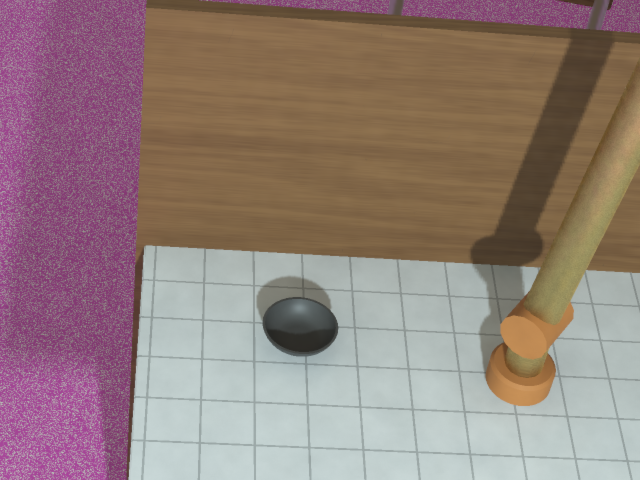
<question>Roughly how far is the bowl at (x=300, y=326) from the spot at pixel (x=524, y=265) in the actual scene?</question>
<answer>Approx. 0.31 metres.</answer>
<question>I need to know: is the spot at pixel (x=321, y=133) over 0.8 metres from the camera? Answer yes or no.</question>
<answer>Yes.</answer>
<question>What distance is the spot at pixel (x=344, y=415) from the camera at?</question>
<answer>Approx. 1.65 metres.</answer>
<question>The bowl at (x=300, y=326) — depth?</question>
<answer>Approx. 1.74 metres.</answer>
